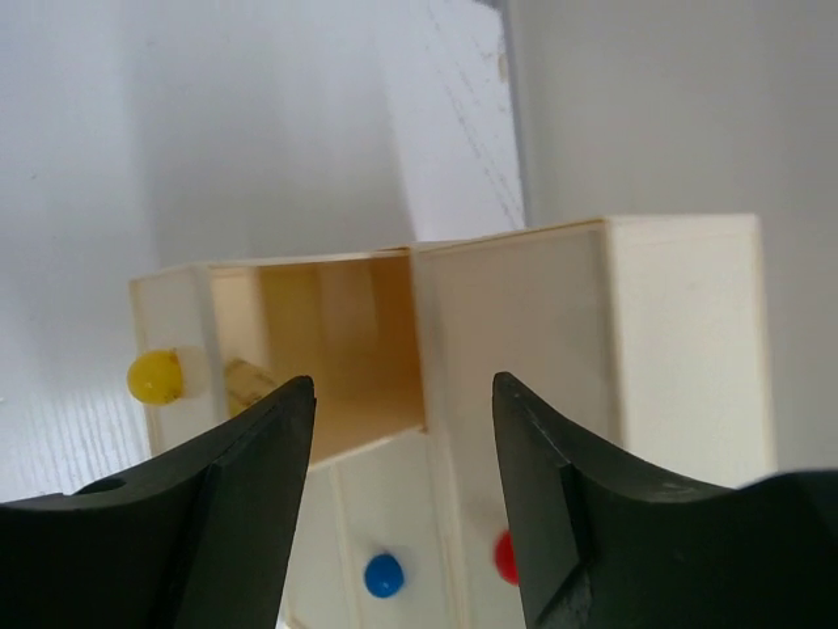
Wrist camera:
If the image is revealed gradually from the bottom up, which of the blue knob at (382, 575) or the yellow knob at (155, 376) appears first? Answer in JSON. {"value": "the blue knob"}
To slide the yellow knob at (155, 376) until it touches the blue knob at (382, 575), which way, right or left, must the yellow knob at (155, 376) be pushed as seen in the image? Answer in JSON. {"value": "right"}
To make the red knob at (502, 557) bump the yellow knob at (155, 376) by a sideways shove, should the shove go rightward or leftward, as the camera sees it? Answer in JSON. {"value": "leftward"}
